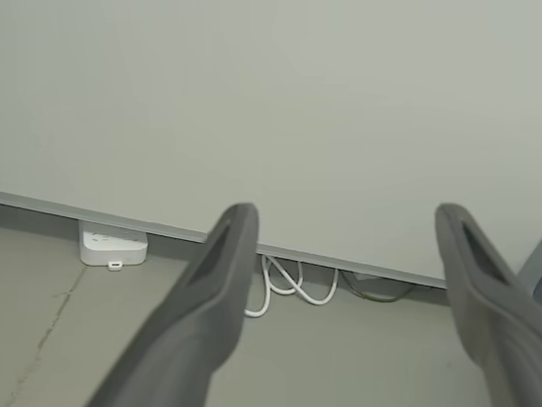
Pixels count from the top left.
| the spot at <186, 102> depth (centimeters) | 65.7 |
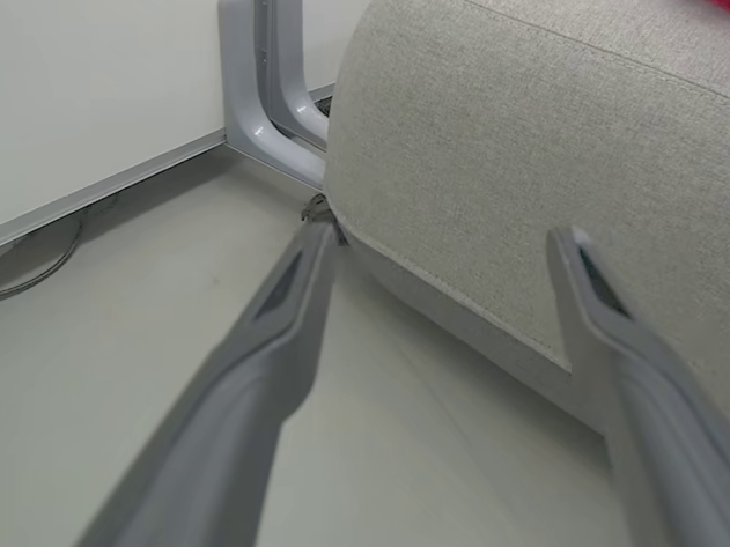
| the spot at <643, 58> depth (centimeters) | 29.7 |
